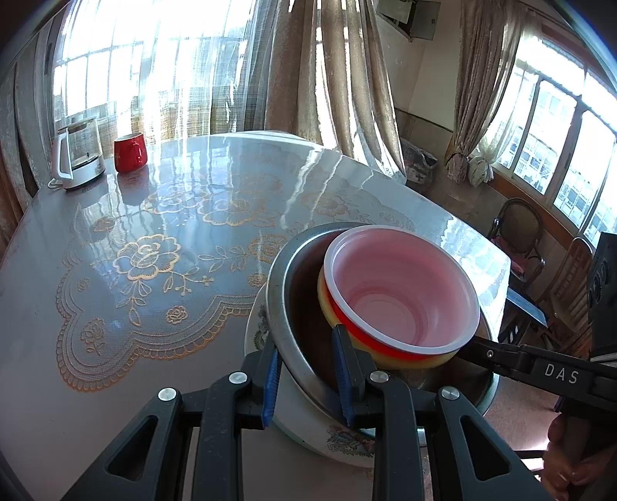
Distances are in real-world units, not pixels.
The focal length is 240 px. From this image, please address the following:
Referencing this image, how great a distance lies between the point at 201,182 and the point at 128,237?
0.197 metres

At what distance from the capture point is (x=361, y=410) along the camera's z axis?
0.217 feet

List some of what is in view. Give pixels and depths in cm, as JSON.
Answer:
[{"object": "red bowl", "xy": [352, 325], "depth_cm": 11.9}, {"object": "yellow bowl", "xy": [327, 304], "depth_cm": 13.2}, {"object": "table", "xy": [154, 231], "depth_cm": 27.7}, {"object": "red mug", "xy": [130, 152], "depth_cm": 37.8}, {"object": "floral plate", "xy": [308, 420], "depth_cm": 12.1}, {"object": "steel bowl", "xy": [285, 281], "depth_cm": 13.4}]

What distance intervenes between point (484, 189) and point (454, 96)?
924 mm

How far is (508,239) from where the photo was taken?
145.2 centimetres

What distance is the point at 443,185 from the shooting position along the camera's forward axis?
1851mm

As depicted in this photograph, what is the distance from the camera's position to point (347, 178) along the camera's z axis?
20.97 inches

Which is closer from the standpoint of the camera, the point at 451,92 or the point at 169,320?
the point at 169,320

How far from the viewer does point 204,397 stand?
2.75 inches

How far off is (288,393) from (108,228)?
13.68 inches

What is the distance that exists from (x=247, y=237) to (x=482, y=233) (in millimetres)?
2235

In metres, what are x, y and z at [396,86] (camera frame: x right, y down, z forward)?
(0.837, -1.688, 1.586)

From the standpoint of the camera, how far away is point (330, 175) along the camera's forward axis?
0.528 meters

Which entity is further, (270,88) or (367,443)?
(270,88)

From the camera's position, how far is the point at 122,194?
339mm

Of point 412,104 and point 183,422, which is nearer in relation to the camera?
point 183,422

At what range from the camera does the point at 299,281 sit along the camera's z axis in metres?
0.149

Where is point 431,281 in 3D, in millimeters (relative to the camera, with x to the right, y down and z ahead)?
(102, 10, 173)
